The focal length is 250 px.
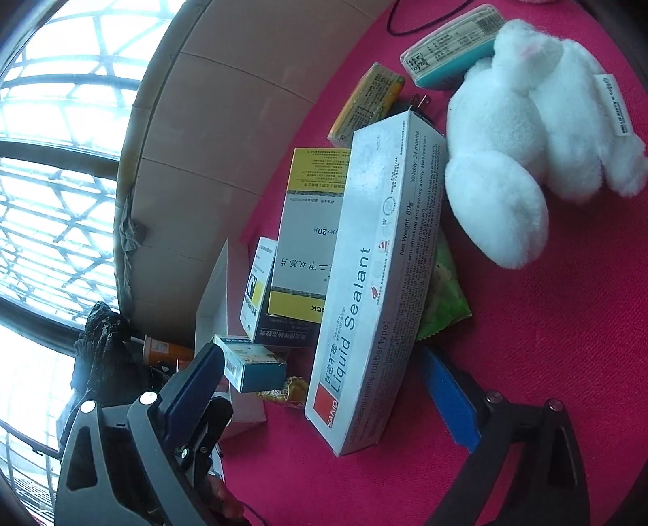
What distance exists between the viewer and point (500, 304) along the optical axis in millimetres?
87

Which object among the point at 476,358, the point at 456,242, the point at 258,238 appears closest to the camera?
the point at 476,358

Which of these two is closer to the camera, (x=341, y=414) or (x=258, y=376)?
(x=341, y=414)

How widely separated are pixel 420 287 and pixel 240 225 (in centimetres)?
44.7

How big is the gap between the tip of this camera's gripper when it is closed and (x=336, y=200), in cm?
8.6

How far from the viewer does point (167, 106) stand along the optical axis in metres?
0.279

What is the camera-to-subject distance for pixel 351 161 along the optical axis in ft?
0.396

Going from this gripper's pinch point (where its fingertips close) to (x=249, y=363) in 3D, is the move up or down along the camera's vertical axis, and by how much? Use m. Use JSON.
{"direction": "down", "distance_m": 0.026}

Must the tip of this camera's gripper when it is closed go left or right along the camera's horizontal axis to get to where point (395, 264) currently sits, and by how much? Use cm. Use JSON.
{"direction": "right", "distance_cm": 2.8}

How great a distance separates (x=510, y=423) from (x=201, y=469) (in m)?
0.156

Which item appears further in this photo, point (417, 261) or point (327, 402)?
point (327, 402)

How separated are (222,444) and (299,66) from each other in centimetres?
67.0

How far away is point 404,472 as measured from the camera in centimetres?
10.0

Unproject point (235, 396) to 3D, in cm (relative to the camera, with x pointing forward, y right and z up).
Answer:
(24.0, -9.3, -13.4)

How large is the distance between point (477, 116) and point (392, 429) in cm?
15.4

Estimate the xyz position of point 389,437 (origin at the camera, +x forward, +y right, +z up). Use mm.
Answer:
(117, 39, -92)

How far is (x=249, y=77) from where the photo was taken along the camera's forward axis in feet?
0.942

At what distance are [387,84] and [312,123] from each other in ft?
0.731

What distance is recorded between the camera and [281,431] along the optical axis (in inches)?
8.49

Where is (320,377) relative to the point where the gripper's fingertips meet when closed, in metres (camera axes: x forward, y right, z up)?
(0.002, -0.001, -0.021)

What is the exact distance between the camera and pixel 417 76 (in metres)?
0.101

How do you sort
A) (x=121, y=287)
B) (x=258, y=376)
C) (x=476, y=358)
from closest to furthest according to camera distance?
(x=476, y=358)
(x=258, y=376)
(x=121, y=287)

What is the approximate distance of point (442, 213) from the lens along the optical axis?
4.82 inches

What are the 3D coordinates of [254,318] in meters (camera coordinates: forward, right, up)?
(0.186, -0.051, -0.033)

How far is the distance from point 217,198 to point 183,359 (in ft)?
1.456

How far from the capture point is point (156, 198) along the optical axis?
0.386 meters
